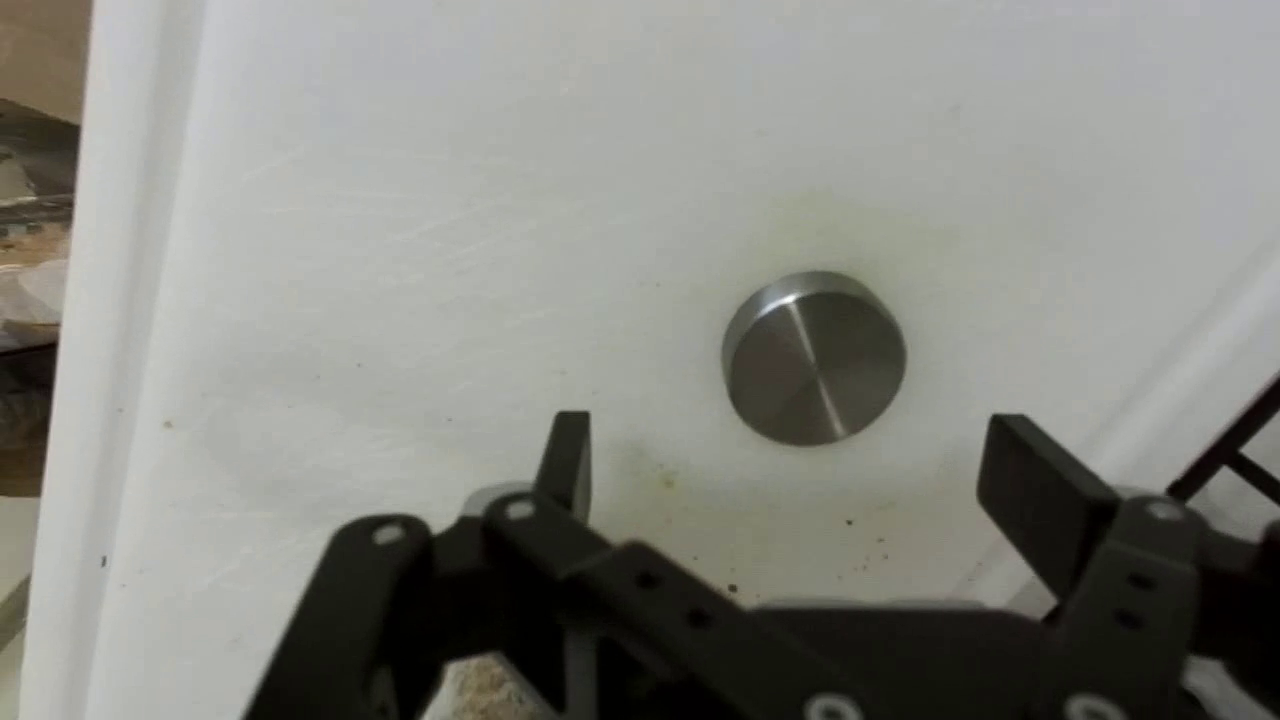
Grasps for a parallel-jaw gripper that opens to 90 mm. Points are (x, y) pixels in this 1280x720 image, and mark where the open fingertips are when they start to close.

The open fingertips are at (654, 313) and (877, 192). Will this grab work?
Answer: No

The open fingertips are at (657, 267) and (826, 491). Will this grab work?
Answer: No

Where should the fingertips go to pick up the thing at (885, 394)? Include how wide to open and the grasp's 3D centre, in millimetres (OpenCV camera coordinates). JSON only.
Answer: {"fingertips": [[693, 412], [935, 303]], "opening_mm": 67, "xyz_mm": [43, -1, 191]}

